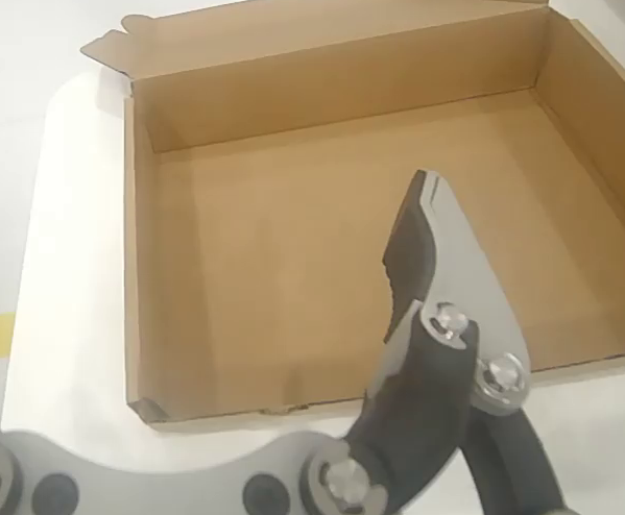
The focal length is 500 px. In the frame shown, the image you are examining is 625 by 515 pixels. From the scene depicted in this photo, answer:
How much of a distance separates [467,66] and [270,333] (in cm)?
24.8

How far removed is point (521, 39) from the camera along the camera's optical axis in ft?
1.275

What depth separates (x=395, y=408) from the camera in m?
0.083

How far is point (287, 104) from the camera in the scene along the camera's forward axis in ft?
1.258

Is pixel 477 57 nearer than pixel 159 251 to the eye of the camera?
No

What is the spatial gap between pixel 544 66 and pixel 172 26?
1.238 feet

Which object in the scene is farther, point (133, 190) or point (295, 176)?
point (295, 176)

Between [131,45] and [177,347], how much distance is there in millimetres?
292

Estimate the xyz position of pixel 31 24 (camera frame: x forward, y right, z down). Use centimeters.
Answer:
(158.7, -103.3, -86.4)

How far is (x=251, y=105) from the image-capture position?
37.7 centimetres

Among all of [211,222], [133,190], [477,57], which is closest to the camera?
[133,190]

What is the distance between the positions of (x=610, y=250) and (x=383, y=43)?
0.634 ft

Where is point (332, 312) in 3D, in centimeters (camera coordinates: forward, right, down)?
(33.3, 1.1, 3.3)

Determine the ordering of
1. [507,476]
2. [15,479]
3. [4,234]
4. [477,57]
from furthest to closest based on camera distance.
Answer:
[4,234] → [477,57] → [507,476] → [15,479]

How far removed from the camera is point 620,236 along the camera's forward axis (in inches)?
14.32

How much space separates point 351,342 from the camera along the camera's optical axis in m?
0.326

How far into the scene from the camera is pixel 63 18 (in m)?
1.601

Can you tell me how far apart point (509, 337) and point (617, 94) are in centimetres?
31.2

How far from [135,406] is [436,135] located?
288mm

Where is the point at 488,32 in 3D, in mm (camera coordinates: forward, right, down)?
(380, 129, -162)

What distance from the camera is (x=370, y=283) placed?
0.344 metres

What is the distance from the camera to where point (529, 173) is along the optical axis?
38.6cm

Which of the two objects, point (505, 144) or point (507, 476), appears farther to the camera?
point (505, 144)
